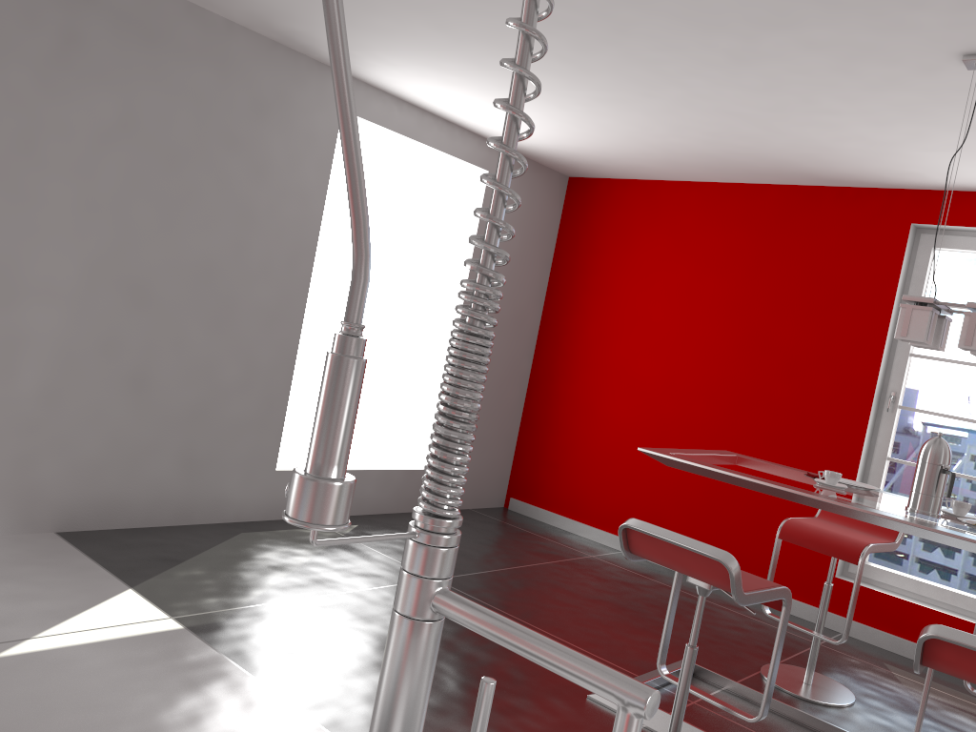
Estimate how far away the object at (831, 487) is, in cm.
320.3
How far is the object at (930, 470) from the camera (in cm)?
292.3
